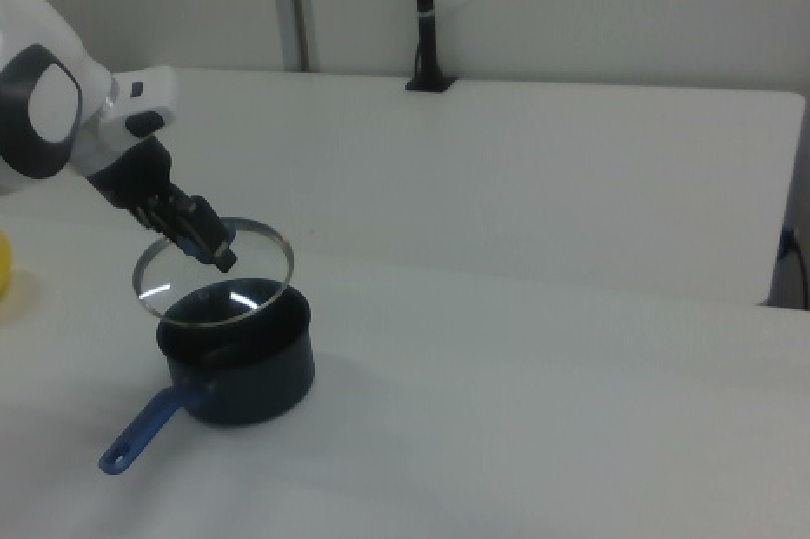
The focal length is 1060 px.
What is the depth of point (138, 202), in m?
0.97
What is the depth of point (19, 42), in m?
0.84
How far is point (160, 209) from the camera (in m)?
1.00
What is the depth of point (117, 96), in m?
0.92
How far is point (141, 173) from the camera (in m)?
0.96
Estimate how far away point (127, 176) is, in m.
0.96
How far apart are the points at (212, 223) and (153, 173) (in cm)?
7.3
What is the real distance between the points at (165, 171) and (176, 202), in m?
0.03
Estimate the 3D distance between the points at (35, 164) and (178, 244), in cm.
28.0
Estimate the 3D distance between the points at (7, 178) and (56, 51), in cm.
12.2
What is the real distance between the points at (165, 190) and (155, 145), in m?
0.04
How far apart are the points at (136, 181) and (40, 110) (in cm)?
15.6
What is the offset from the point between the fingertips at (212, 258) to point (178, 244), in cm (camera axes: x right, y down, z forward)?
-3.6, -1.5, 0.4
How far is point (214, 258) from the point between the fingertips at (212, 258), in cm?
4.2
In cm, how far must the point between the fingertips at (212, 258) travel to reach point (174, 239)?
4.4
